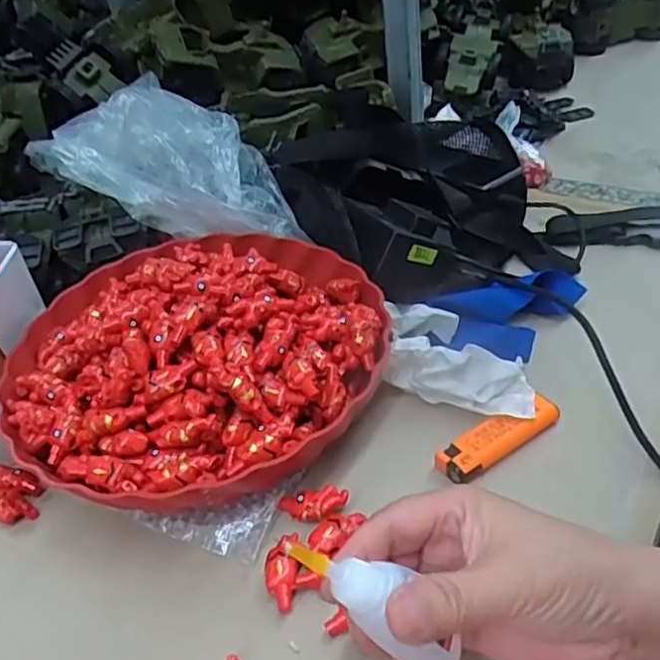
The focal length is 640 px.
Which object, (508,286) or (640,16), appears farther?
(640,16)

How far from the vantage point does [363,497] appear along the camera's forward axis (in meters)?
0.368

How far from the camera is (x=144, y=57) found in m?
0.772

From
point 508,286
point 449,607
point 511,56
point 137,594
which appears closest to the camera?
point 449,607

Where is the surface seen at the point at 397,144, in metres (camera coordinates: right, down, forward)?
(0.063, -0.171, 0.587)

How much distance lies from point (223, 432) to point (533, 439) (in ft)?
0.598

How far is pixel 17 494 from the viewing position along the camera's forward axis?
1.279 ft

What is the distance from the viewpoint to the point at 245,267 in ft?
1.368

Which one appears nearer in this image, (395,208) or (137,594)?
(137,594)

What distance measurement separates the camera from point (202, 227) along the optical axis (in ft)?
1.673

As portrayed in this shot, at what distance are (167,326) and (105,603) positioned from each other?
15.2 centimetres

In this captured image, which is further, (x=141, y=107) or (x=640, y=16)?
(x=640, y=16)

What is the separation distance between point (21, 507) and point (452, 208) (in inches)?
15.31

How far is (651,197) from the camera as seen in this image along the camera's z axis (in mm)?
623

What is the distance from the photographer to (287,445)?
34.1 centimetres

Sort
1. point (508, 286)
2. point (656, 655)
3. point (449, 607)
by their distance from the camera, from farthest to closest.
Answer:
point (508, 286) > point (656, 655) > point (449, 607)

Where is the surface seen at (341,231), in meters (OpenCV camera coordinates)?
(0.009, -0.076, 0.490)

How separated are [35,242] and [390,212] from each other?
0.290 meters

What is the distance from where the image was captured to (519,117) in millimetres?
743

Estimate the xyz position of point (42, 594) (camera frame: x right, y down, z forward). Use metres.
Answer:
(-0.155, 0.142, 0.344)

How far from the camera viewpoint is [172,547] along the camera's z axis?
0.356 m

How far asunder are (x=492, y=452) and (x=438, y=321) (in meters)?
0.113

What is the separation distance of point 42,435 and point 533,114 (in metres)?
0.667
